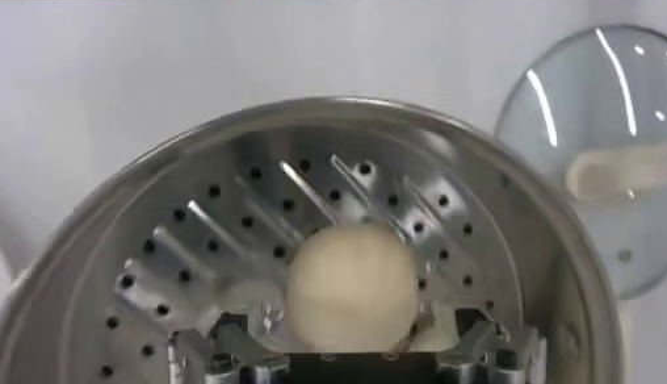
Of the baozi at (352, 283) and the spot at (548, 83), which lies nearer to the camera? Answer: The baozi at (352, 283) is nearer.
Check: the spot at (370, 71) nearer than 190 millimeters to camera? (Y/N) Answer: N
Is the spot at (41, 291) out past 100 millimeters from the camera? (Y/N) Answer: Y
